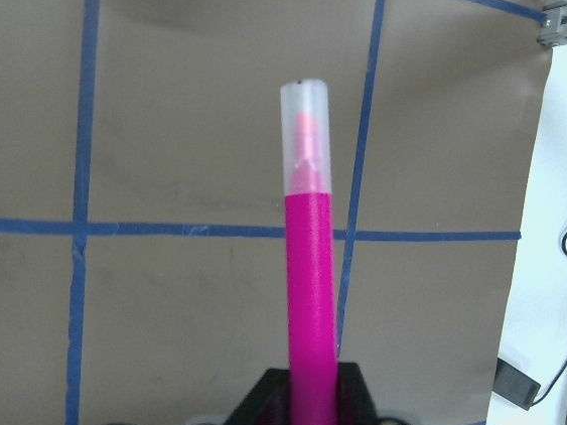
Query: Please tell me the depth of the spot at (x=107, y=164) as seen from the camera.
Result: 0.342 metres.
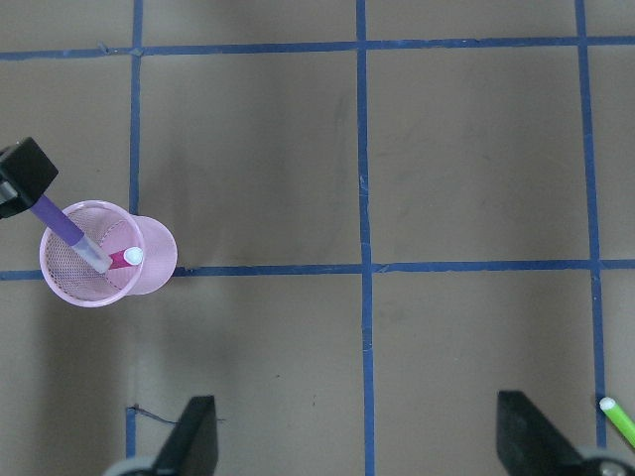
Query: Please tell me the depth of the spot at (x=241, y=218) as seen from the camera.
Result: 0.489 metres.
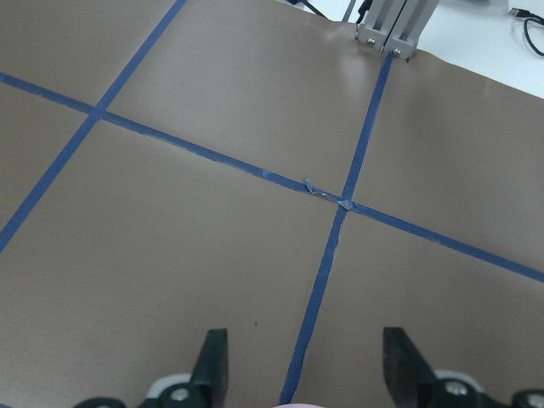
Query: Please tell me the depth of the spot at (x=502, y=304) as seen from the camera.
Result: 0.345 metres.
